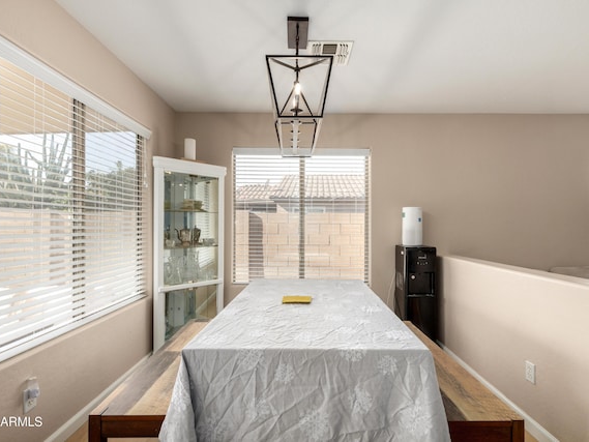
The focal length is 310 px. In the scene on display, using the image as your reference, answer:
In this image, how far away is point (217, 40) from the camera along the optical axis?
2.10m

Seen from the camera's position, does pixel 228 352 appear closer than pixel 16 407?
Yes

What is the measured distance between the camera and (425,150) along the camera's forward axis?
3.45 metres

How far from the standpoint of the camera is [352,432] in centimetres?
121

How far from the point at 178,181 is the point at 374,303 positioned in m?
2.18

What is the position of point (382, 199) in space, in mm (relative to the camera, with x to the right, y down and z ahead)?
(1000, -246, 3457)

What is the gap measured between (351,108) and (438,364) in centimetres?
258

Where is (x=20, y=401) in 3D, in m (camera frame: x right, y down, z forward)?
(-1.37, 0.90, 1.55)

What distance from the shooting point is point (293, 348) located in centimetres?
128

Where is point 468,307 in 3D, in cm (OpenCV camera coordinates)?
(151, 75, 263)

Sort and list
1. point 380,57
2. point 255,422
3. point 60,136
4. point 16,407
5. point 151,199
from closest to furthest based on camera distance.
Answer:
point 255,422, point 16,407, point 60,136, point 380,57, point 151,199

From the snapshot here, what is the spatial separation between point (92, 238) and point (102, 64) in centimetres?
123

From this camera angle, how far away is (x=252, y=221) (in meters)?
3.58

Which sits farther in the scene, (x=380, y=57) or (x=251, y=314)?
(x=380, y=57)

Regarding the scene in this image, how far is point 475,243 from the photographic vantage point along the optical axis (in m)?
3.43

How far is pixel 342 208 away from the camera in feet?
11.7

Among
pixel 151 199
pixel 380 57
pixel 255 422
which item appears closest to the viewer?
pixel 255 422

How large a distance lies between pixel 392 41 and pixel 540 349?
2173mm

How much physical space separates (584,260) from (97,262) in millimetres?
4804

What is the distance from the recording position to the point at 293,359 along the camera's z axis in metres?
1.26

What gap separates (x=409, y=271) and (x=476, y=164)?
1505 millimetres

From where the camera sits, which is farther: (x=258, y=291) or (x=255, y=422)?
(x=258, y=291)

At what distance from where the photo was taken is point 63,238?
6.22ft
